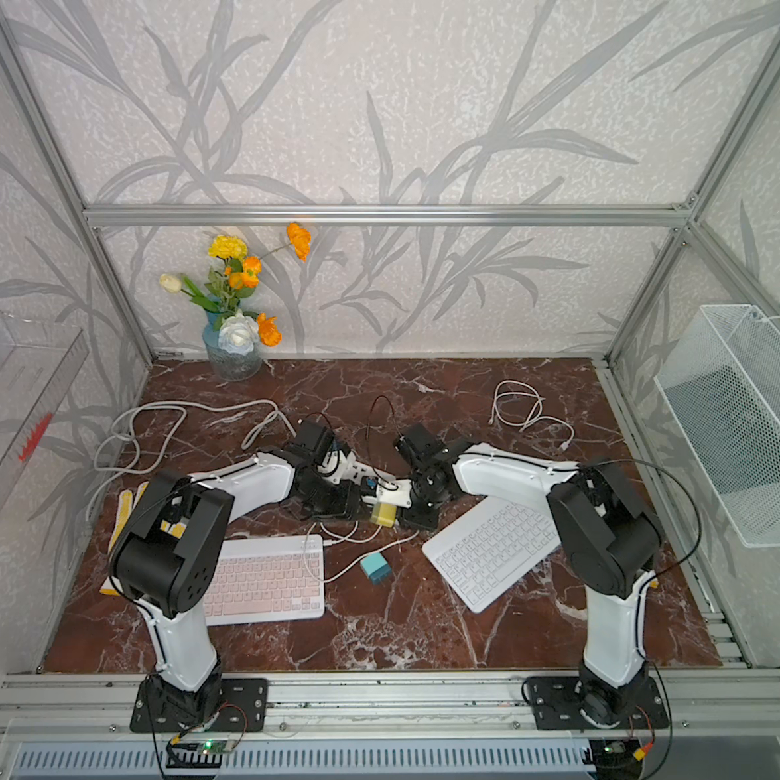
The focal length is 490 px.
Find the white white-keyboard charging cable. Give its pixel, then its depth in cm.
(515, 404), 114.2 cm
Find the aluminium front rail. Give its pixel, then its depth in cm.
(20, 708), 76.1 cm
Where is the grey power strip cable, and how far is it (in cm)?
(230, 399), 114.9 cm
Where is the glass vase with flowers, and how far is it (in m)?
(234, 336), 0.899 m
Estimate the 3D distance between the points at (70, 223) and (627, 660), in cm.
116.8
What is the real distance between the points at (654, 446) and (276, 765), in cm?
98.9
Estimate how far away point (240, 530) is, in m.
0.941
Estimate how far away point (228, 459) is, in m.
1.049
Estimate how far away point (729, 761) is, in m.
0.710
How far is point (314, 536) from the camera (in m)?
0.923
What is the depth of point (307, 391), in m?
1.163
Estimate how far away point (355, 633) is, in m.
0.822
